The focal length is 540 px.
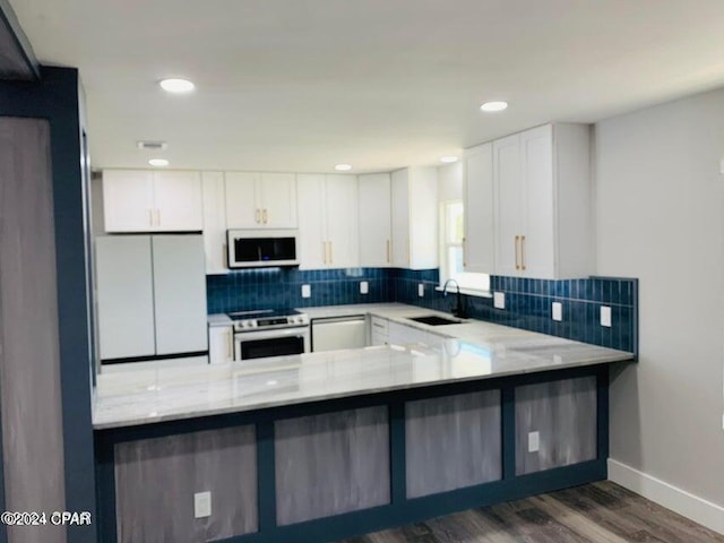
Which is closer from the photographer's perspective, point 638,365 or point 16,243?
point 16,243

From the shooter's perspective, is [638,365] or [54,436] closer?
[54,436]

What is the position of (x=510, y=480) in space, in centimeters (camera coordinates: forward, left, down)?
(322, -89, 126)

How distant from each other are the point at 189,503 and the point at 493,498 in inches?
68.4

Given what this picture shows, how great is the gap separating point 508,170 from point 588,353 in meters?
1.32

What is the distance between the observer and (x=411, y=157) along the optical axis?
4484 millimetres

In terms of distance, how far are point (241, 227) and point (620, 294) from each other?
3.34 metres

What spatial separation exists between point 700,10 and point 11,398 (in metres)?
2.84

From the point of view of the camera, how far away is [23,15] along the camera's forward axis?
1.63 metres

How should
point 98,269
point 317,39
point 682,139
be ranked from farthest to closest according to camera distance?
point 98,269 → point 682,139 → point 317,39

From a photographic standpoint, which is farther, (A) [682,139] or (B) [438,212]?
(B) [438,212]

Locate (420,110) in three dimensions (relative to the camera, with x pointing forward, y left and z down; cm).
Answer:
(289, -31, -87)

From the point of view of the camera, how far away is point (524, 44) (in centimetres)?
197

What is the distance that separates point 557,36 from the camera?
6.22 ft

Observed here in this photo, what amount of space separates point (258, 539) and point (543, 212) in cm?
251

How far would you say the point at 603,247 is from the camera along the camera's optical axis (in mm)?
3373

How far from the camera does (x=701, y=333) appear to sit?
2818mm

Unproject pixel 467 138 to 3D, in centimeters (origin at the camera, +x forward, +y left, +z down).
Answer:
(371, -73, -92)

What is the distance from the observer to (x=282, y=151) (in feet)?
13.2

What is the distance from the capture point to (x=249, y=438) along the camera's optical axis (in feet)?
8.70

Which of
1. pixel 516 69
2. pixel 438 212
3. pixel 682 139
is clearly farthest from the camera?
pixel 438 212

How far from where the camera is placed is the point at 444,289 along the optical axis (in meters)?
5.11

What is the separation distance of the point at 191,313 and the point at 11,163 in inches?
105
